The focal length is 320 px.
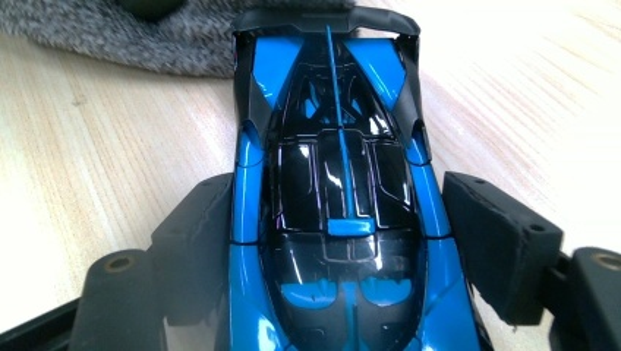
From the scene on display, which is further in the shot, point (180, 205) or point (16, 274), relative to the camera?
point (16, 274)

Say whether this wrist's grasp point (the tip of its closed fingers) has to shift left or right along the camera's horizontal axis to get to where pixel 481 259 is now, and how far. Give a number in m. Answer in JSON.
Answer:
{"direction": "right", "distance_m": 0.031}

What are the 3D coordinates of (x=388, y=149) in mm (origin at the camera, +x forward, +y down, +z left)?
(84, -7, -21)

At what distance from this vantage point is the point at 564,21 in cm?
18.2

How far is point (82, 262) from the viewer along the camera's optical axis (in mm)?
104

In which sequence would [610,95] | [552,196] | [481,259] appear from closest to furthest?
[481,259] → [552,196] → [610,95]

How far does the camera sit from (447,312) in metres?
0.069

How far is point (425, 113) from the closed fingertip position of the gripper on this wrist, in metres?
0.063

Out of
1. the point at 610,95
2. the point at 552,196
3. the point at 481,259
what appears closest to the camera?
the point at 481,259

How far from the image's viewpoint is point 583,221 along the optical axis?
0.405ft

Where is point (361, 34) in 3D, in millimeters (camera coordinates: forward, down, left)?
(104, -46, -17)

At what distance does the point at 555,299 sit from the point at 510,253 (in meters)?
0.011

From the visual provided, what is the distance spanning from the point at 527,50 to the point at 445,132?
0.261 feet

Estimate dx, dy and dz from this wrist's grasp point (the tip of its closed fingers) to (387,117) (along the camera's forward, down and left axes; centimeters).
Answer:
(-2.2, -2.3, -1.3)

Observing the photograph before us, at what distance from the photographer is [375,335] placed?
0.068 metres

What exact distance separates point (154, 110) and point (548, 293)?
0.142 meters

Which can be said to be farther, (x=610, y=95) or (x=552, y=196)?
(x=610, y=95)

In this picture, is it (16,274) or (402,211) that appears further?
(16,274)

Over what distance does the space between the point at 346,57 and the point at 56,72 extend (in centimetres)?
13.0

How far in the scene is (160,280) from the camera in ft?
0.201

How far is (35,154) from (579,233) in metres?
0.210

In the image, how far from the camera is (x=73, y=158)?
0.395 feet

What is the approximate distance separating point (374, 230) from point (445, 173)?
2.9cm

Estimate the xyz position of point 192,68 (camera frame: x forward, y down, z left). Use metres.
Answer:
(0.140, -0.048, 0.052)

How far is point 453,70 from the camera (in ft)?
0.514

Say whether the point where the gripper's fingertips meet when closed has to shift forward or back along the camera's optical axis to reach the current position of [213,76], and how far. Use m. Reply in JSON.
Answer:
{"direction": "forward", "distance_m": 0.031}

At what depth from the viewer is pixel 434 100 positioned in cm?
14.7
